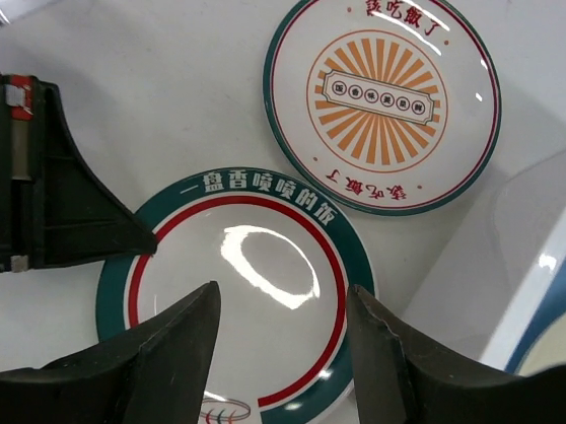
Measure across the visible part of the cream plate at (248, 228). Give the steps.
Real size: about 20.1 cm
Edges: (149, 200), (338, 401)
Size in the image = sqrt((338 - 149)^2 + (401 - 200)^2) = 276 px
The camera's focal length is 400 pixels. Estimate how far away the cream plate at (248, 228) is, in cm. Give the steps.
Depth = focal length * real size / size in the image = 400 * 20.1 / 276 = 29.1 cm
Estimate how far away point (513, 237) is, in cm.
20.7
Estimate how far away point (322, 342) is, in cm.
30.7
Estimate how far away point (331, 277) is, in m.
0.310
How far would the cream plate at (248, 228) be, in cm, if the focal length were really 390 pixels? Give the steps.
Depth = focal length * real size / size in the image = 390 * 20.1 / 276 = 28.4 cm
